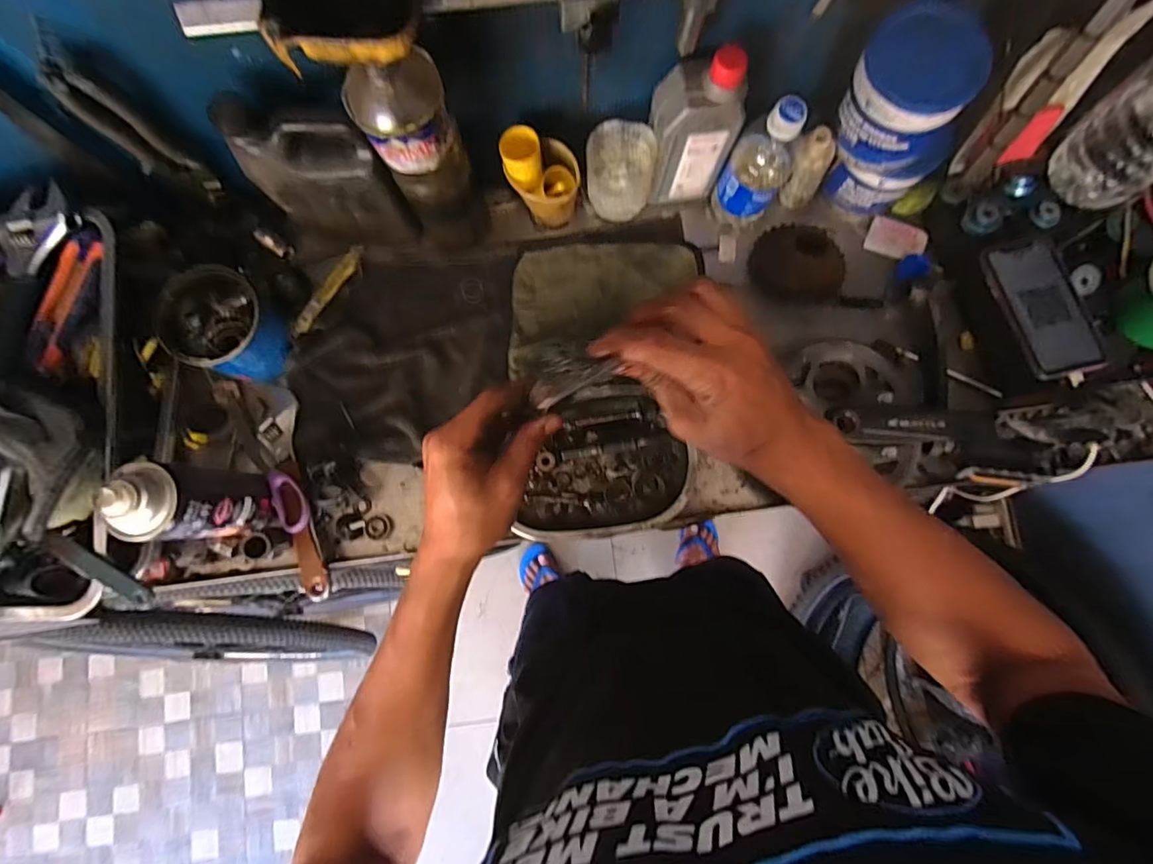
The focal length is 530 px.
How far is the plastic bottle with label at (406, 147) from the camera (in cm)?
51.0
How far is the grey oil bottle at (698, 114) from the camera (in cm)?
54.1
